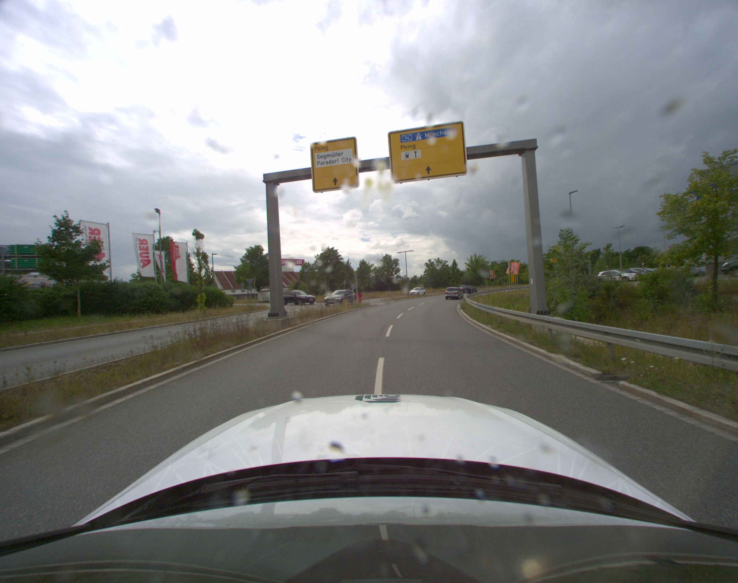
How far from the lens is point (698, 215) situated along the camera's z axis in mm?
8955

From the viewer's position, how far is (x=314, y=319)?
46.2ft

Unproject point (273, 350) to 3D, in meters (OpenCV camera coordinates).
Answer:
(-2.60, 1.54, 7.12)

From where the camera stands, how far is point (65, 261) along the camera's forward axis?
16878mm

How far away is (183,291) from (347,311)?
50.8 ft

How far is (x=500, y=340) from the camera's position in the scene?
8.54 metres

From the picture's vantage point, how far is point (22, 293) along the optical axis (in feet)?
46.8

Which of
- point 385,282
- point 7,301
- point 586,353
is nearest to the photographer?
point 586,353

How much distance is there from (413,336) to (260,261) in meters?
55.4

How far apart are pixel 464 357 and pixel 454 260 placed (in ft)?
219

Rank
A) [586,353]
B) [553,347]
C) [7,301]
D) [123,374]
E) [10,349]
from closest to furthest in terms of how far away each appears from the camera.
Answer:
[123,374], [586,353], [553,347], [10,349], [7,301]

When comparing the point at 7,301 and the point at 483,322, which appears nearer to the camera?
the point at 483,322

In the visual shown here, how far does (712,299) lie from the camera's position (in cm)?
959

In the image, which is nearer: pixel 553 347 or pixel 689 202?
pixel 553 347

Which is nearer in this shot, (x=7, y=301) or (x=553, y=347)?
(x=553, y=347)

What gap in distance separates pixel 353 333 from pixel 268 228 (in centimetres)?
614

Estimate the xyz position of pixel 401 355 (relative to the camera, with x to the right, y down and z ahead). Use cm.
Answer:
(64, 153, 653)

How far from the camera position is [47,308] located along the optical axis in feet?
58.1

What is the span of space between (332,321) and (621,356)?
10.7 metres

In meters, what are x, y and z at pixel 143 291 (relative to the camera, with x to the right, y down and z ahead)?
(-17.52, 0.15, 20.97)

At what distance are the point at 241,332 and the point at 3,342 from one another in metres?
7.05

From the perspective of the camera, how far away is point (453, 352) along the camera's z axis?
272 inches

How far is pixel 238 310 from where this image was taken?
20270 millimetres
